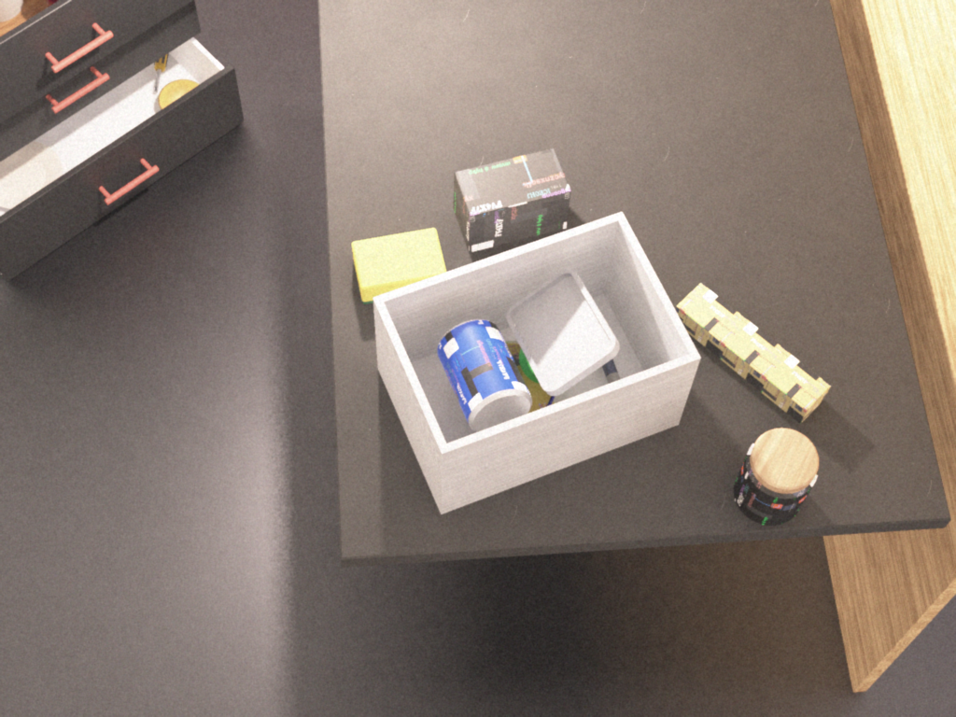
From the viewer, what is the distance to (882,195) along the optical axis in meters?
2.127

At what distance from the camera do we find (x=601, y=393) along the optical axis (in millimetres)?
1642

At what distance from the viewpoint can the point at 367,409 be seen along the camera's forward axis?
1.814 metres

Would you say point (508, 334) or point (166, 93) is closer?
point (508, 334)

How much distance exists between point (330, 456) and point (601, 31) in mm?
873

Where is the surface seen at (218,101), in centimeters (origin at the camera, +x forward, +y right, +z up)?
(275.8, -46.1, 45.8)

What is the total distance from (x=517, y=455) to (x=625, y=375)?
214 millimetres

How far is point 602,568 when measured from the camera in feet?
8.156

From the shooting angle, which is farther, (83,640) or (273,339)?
(273,339)

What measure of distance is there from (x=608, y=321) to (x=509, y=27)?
1.525ft

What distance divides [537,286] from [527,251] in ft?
0.293

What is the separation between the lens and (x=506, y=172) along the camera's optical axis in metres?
1.873

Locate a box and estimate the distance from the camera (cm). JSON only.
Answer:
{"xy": [511, 200], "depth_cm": 185.5}

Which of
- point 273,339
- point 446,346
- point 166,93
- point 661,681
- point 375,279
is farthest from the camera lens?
point 166,93

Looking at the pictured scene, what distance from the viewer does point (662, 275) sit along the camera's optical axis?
1.909 metres

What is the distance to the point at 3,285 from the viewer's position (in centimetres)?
269.6

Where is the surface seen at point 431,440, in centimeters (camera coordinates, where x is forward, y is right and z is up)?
(163.9, -4.9, -8.6)

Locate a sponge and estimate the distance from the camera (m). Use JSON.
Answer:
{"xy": [396, 261], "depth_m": 1.861}

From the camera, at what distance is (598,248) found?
178.4cm
